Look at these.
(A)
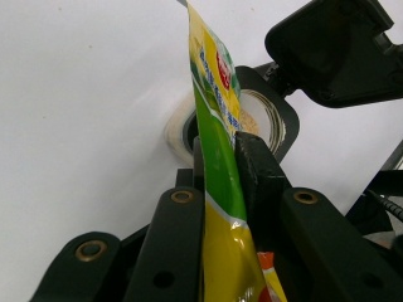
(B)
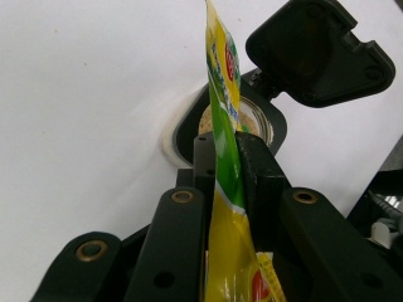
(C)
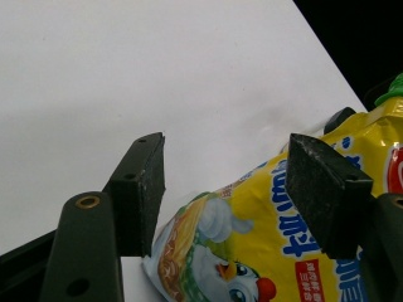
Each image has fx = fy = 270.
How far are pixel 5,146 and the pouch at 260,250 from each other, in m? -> Approximately 0.179 metres.
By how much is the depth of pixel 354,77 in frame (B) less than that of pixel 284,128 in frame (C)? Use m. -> 0.224 metres.
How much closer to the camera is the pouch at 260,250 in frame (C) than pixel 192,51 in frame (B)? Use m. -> 0.132 metres.
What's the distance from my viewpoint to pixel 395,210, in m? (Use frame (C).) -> Approximately 0.067 metres.
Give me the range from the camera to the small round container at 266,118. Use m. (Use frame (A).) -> Approximately 0.206 metres.
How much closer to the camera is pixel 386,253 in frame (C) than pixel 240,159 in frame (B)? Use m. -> 0.033 metres.
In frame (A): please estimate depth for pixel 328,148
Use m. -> Approximately 0.325 metres.
